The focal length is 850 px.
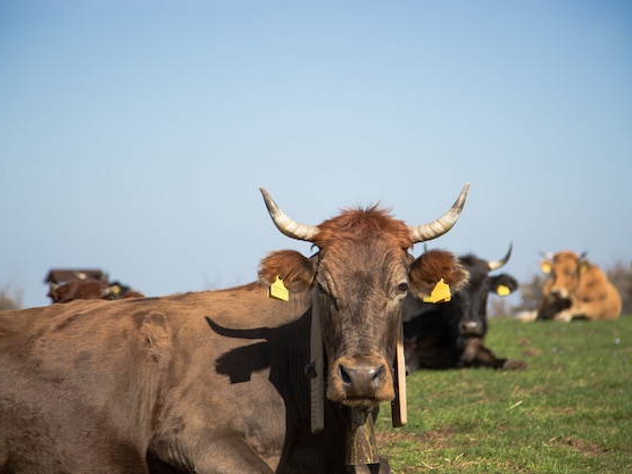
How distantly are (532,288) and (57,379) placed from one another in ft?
108

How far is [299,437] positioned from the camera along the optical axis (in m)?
5.93

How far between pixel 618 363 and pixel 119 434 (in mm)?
9490

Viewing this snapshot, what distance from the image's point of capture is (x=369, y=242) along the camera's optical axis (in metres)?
5.80

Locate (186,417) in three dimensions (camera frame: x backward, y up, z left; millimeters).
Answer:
(-5928, -1260, 899)

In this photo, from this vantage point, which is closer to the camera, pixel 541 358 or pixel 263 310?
pixel 263 310

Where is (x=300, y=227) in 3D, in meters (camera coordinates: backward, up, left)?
(-6.06, 0.06, 0.11)

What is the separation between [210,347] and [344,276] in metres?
1.31

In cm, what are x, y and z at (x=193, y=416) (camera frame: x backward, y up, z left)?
(-592, -125, 85)

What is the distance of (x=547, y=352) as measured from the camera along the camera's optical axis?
50.9 feet

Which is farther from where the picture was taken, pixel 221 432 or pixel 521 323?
pixel 521 323

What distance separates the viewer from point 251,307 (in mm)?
6815

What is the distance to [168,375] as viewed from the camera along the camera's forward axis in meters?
6.28

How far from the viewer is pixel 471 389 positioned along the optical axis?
37.6 ft

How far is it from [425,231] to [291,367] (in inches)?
54.9

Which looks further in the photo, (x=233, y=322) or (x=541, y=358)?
(x=541, y=358)

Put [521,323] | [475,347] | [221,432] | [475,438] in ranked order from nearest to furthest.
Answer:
[221,432] → [475,438] → [475,347] → [521,323]

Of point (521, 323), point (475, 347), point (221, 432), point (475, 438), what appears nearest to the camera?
point (221, 432)

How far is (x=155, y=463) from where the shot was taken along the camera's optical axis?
6.06 m

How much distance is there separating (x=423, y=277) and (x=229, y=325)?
5.24 feet

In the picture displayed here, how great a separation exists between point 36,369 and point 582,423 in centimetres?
566

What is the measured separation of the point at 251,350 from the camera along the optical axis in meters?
6.28

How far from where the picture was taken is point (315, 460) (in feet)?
19.3
